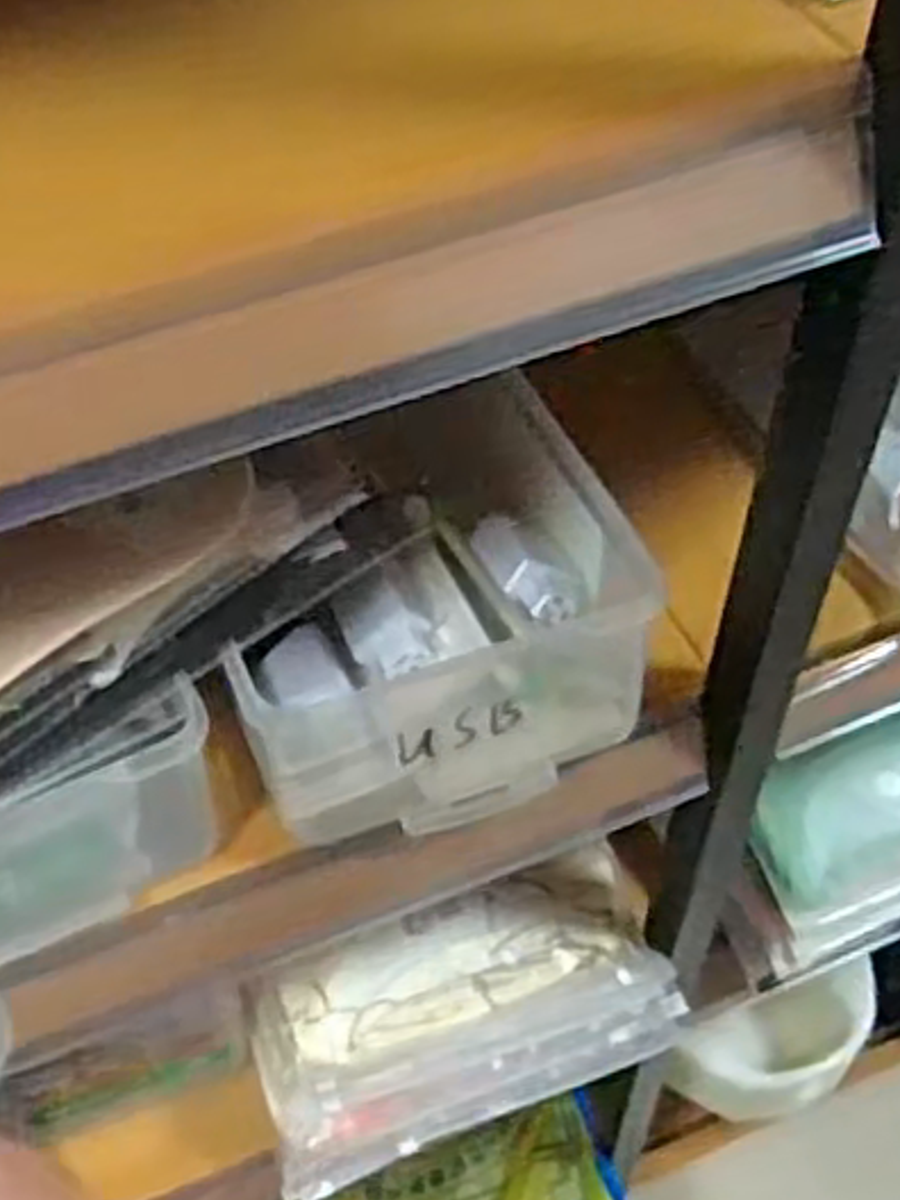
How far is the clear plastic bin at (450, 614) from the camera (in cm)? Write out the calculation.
Edges: (236, 713), (645, 545)
True size ≈ 20.9 cm
Apparent size = √((645 - 236)² + (713 - 545)²) = 442 px
Focal length ≈ 1430 px
Distance = focal length · true size / apparent size = 1430 · 20.9 / 442 = 67.6 cm
